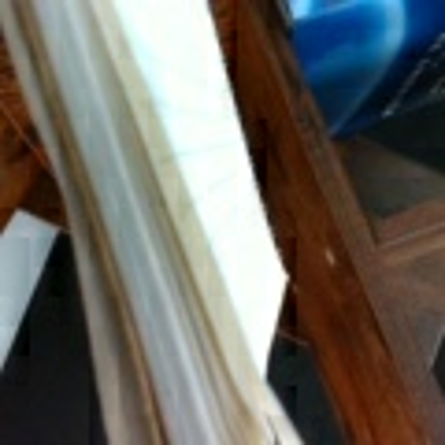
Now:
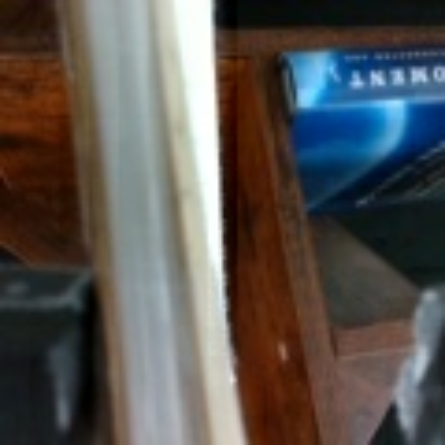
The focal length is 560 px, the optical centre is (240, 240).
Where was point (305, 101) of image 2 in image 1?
[299, 11]
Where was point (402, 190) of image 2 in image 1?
[425, 90]
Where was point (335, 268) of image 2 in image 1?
[373, 183]
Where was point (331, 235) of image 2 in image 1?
[363, 152]
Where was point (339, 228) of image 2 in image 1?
[369, 143]
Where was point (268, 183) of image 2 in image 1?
[281, 100]
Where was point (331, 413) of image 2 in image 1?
[384, 296]
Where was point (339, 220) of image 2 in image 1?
[368, 136]
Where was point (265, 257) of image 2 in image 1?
[294, 174]
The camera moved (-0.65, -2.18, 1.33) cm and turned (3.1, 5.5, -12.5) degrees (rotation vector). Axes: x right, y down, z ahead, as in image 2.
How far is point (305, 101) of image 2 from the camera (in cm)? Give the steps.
Same point in image 1: (299, 11)
Lens distortion: small
Without the rotation = (299, 11) rotated by (-3.1, -5.5, 12.5) degrees = (288, 59)
Parallax in y = 59 - 101 = -42 px
Pixels from centre = 59 - 240 = -181 px
Depth = (focal length * move down - pixels from centre * move ahead) / parallax = (560 * (-2.18) - (-181) * 1.33) / (-42) = (-1220.8 - (-240.73)) / (-42) = -980.07 / (-42) = 23.3 cm
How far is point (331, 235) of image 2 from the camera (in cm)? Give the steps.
Same point in image 1: (363, 152)
Lens distortion: small
Without the rotation = (363, 152) rotated by (-3.1, -5.5, 12.5) degrees = (320, 206)
Parallax in y = 206 - 235 = -29 px
Pixels from centre = 206 - 240 = -34 px
Depth = (focal length * move down - pixels from centre * move ahead) / parallax = (560 * (-2.18) - (-34) * 1.33) / (-29) = (-1220.8 - (-45.22)) / (-29) = -1175.58 / (-29) = 40.5 cm
